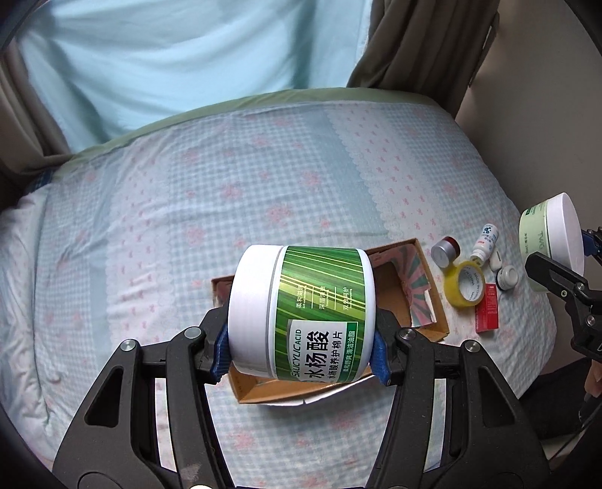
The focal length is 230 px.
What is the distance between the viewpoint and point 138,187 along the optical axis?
45.3 centimetres

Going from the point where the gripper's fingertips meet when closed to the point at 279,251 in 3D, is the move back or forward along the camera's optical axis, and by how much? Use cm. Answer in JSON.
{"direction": "back", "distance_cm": 2.9}

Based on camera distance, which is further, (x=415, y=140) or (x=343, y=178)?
(x=415, y=140)

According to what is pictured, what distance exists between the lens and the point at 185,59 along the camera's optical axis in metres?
0.555

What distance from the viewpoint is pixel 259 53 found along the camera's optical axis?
2.101 feet

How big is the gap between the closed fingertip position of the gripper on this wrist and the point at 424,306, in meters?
0.292

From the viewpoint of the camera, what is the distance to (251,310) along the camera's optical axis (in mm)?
84

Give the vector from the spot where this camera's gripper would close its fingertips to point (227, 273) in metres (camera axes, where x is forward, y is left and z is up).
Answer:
(0.260, 0.128, -0.042)

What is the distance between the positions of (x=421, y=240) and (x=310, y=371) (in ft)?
1.441

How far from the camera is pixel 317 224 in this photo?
437mm

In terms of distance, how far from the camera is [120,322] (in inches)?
12.82

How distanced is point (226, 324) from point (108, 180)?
24.96 inches

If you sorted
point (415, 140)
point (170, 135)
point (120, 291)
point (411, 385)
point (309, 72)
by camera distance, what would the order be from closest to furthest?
1. point (411, 385)
2. point (120, 291)
3. point (170, 135)
4. point (415, 140)
5. point (309, 72)

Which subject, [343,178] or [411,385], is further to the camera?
[343,178]

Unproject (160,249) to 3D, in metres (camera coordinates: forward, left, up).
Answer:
(0.398, 0.279, -0.039)

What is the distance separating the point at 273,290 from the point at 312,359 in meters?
0.031

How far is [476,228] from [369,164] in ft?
1.048

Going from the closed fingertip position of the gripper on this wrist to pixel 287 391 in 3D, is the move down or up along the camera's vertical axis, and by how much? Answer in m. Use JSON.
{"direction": "down", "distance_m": 0.171}

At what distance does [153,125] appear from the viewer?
0.539m

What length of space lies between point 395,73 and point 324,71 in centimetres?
29.9

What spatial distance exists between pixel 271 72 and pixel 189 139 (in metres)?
0.466

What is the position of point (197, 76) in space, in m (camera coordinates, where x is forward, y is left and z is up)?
(0.635, 0.368, 0.547)

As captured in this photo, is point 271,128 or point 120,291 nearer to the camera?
point 120,291

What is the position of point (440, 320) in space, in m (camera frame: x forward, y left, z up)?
(0.288, -0.214, -0.139)

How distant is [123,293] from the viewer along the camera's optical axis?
13.84 inches

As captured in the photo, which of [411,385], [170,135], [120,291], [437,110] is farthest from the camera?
[437,110]

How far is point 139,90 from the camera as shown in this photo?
583 millimetres
